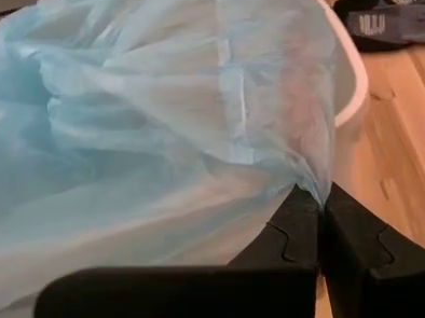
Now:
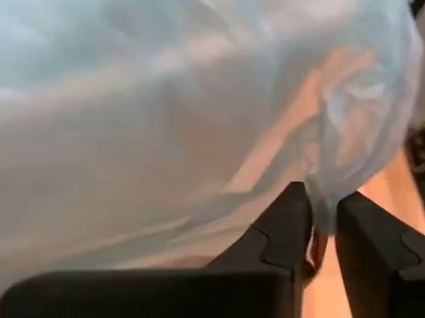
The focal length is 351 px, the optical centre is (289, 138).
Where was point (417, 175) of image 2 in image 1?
out of view
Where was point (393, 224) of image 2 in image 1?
on the gripper
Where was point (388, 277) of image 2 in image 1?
on the gripper
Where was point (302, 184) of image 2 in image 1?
on the gripper
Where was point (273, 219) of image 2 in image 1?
on the gripper
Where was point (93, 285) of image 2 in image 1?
on the gripper
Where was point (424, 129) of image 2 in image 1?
out of view
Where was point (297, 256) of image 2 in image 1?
on the gripper
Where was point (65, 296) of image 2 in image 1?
on the gripper
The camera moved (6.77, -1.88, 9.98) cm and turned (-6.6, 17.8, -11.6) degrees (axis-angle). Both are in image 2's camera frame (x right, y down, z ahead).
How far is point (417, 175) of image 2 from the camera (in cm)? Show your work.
In image 1: out of view, so can't triangulate
Estimated depth ≈ 39.1 cm
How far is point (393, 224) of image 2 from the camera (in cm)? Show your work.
In image 1: it moves with the camera, so can't triangulate
Estimated depth ≈ 7.4 cm
